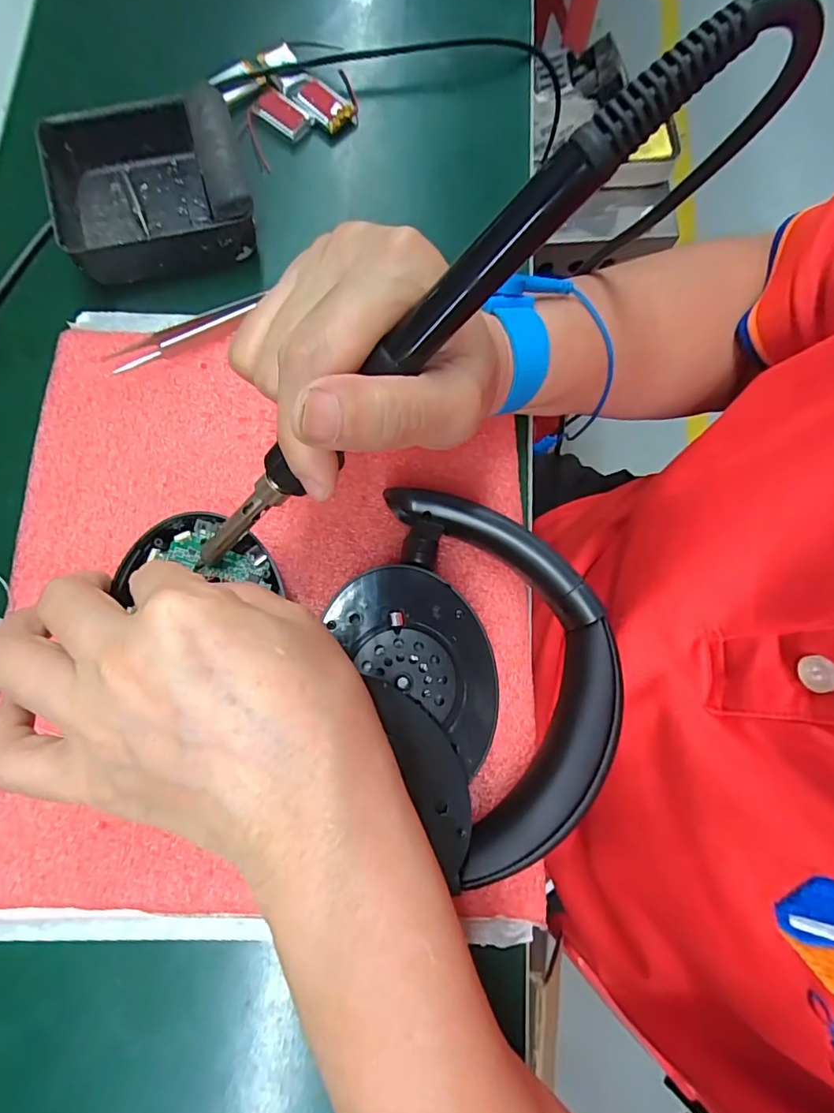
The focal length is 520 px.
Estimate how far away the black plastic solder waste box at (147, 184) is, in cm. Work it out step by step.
Edge pixels: (50, 215), (244, 171)
Physical size ≈ 10.1 cm
Size in pixels = sqrt((244 - 50)^2 + (215 - 171)^2) = 199 px
Distance from the camera = focal length * physical size / size in pixels = 520 * 10.1 / 199 = 26.4 cm
